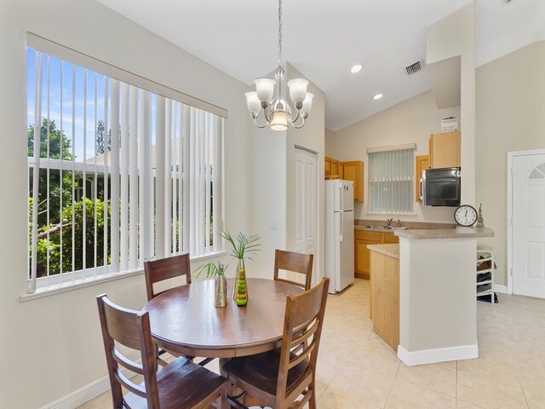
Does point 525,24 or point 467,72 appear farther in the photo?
point 525,24

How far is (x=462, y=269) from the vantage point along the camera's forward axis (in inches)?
93.6

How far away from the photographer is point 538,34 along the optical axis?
3.74 meters

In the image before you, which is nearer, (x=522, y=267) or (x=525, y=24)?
(x=525, y=24)

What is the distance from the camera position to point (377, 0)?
245 cm

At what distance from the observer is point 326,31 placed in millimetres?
2736

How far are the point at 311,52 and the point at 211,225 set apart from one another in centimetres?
221

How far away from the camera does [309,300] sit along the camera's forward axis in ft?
4.23

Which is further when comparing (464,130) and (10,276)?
(464,130)

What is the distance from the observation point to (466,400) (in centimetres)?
189

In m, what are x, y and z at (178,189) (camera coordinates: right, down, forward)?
(-0.88, -0.14, 2.55)

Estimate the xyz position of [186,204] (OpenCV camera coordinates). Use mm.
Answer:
(-828, 4, 2604)

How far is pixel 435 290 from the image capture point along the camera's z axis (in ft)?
7.68

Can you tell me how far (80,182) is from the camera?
188cm

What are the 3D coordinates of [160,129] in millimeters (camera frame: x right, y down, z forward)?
(-982, -661, 2383)

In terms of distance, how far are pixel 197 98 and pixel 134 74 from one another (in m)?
0.65

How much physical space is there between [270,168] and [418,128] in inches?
127

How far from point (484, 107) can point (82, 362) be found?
5.76m

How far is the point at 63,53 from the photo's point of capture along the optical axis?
1747mm

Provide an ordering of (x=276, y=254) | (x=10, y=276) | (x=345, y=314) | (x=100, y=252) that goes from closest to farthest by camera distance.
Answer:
(x=10, y=276)
(x=100, y=252)
(x=276, y=254)
(x=345, y=314)

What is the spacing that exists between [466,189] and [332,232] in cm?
182

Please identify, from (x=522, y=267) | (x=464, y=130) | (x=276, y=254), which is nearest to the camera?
(x=276, y=254)

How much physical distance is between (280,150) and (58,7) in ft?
6.99
